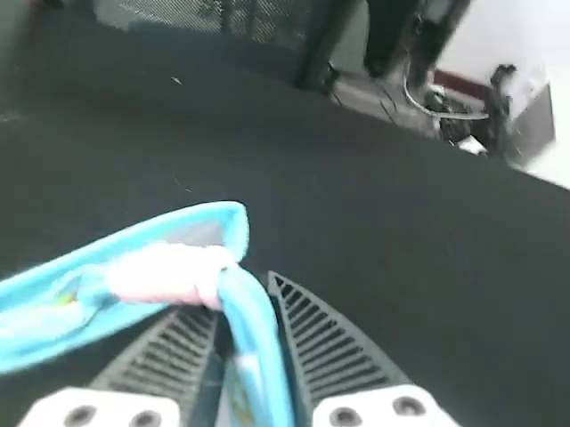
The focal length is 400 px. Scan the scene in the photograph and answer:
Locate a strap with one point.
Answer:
(254, 342)

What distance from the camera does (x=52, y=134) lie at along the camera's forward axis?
40.9 centimetres

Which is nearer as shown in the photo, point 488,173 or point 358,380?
point 358,380

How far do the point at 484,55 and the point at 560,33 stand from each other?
0.236 m

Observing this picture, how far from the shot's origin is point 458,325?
35.9 centimetres

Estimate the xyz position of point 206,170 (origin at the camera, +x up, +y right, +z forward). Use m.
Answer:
(0.039, -0.075, 0.410)

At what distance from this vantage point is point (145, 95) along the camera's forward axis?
45.1 cm

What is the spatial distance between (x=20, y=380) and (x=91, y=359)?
0.165ft

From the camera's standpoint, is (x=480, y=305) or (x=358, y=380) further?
(x=480, y=305)

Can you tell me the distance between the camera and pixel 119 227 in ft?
1.204

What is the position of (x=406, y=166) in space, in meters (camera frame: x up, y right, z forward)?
(0.046, 0.138, 0.442)

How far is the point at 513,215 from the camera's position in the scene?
42.5 centimetres

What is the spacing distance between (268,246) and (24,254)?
0.684 feet

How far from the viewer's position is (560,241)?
41.5 centimetres

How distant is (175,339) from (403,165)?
39.1 centimetres

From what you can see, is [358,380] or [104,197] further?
[104,197]

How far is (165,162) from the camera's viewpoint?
0.408 metres

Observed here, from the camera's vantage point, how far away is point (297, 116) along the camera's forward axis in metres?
0.461
